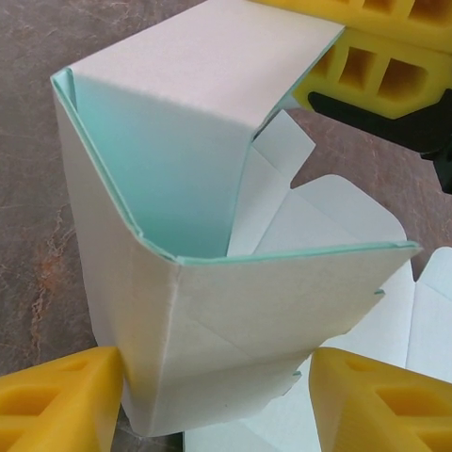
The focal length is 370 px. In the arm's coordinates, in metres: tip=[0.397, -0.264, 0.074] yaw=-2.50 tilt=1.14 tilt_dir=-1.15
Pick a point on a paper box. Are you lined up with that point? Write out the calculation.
Paper box: at (183, 159)
Spot straight below the gripper: (215, 364)
Gap right in the image ≈ -0.026 m
Gap up in the image ≈ 0.020 m
Image right, in the arm's axes = (cos(yaw), sin(yaw)) = (cos(-2.50), sin(-2.50)) = (-0.801, -0.598)
Image up, in the arm's axes = (-sin(yaw), cos(yaw)) = (0.598, -0.801)
Move = gap right × image right + gap up × image up = -0.026 × (-0.801, -0.598) + 0.020 × (0.598, -0.801) = (0.033, 0.000) m
Goal = tip + move = (0.397, -0.264) + (0.033, 0.000) = (0.430, -0.264) m
Distance to move = √(0.033² + 0.000²) = 0.033 m
Lined up (within 0.02 m)? 0.033 ≥ 0.02, so no
